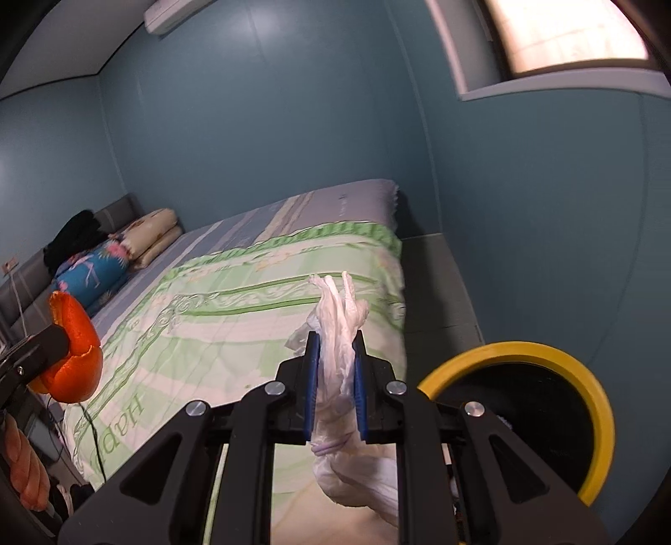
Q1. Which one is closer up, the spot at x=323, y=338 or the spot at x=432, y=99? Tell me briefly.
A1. the spot at x=323, y=338

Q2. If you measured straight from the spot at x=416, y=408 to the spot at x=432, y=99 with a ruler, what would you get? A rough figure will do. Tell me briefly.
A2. Roughly 132 centimeters.

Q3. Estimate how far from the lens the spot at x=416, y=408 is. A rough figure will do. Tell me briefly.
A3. I'd estimate 7 centimeters.

